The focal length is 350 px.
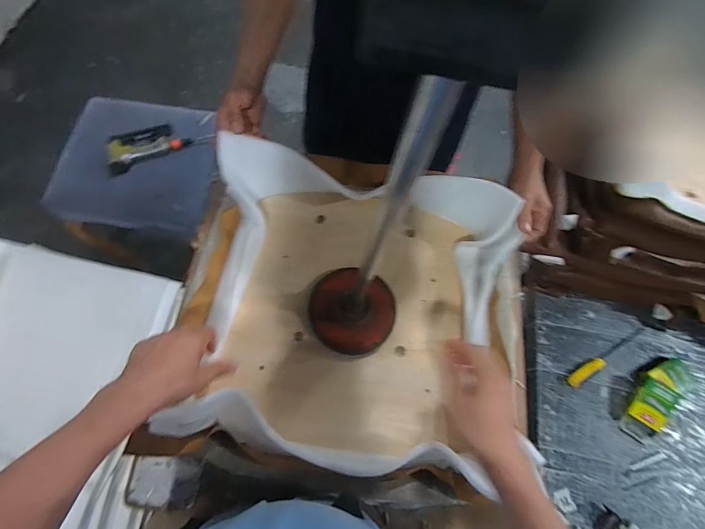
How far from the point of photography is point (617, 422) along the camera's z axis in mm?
895

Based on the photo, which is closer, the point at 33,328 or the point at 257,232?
the point at 257,232

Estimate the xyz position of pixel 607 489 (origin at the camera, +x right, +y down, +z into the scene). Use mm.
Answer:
(605, 533, 837)

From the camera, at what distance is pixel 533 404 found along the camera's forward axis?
0.916 metres

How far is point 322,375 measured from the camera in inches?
22.23

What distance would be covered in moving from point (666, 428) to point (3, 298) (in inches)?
72.33

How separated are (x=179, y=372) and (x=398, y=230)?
1.380ft

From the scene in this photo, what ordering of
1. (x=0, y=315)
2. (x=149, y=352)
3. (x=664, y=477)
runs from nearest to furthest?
(x=149, y=352), (x=664, y=477), (x=0, y=315)

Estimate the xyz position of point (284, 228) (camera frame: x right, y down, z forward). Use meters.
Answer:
(-0.124, -0.066, 0.646)

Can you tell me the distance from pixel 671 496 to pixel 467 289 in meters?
0.782

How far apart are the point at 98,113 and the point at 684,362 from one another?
187.6cm

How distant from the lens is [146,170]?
1091mm

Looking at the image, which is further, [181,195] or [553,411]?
[181,195]

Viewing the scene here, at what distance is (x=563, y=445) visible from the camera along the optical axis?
2.838ft

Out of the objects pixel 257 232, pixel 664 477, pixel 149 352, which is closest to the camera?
pixel 149 352

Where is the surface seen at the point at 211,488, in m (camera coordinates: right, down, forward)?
(-0.213, 0.339, 0.534)

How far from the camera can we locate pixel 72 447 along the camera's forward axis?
339 mm

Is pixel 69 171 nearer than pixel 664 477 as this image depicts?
No

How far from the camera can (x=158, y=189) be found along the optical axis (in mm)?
1094

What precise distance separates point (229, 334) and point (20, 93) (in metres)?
2.275

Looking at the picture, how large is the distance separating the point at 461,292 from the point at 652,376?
2.344 ft

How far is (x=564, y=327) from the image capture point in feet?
3.160

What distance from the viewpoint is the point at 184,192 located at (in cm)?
110.6
